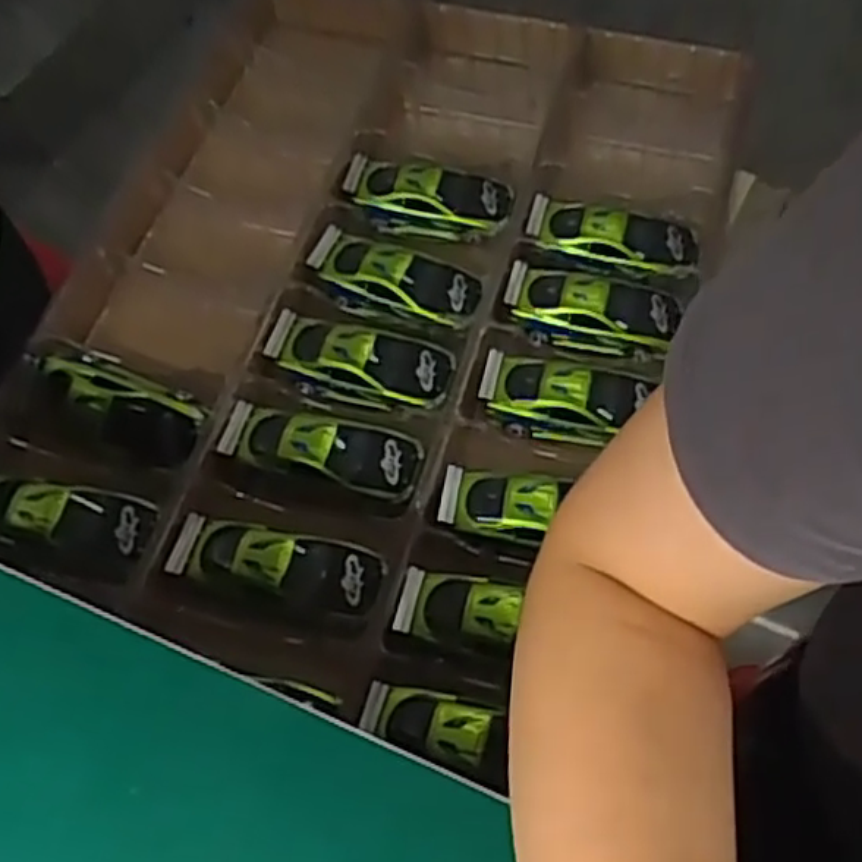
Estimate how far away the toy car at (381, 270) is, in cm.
69.3
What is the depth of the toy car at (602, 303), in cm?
67.9
